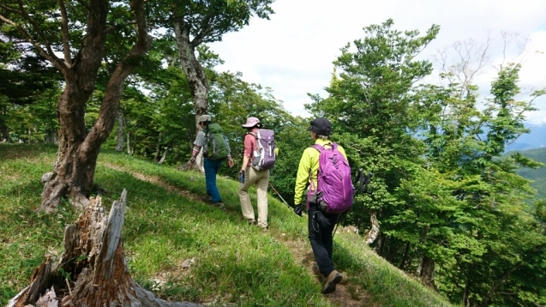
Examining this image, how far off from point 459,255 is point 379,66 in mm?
14009

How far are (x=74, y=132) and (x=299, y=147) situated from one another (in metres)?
24.7

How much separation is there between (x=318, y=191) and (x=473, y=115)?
1816 cm

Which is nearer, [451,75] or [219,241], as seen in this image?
[219,241]

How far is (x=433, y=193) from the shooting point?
54.0 ft

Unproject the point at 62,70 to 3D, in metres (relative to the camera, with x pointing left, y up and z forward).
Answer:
(3.73, 1.46, 4.87)

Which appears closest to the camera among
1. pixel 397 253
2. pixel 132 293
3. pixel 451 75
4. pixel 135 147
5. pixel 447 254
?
pixel 132 293

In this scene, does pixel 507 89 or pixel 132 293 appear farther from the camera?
pixel 507 89

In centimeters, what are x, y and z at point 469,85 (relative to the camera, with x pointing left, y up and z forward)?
(-1371, 476, 1922)

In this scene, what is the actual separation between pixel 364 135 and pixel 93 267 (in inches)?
878

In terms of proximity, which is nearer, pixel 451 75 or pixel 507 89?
pixel 507 89

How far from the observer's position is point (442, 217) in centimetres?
1678

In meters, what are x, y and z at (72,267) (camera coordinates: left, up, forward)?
(1.64, -0.93, 2.25)

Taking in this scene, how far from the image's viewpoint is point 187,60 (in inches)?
482

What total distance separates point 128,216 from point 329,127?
3.93 m

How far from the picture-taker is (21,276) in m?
3.05

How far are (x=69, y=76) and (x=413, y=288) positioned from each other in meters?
7.55

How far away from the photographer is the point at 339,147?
4.41m

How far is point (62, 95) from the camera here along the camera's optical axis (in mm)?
4988

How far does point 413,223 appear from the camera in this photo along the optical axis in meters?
18.3

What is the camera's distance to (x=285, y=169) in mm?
27969

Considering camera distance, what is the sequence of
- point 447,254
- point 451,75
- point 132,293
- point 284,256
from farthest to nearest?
point 451,75 > point 447,254 > point 284,256 > point 132,293

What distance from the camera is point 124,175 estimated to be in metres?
8.38
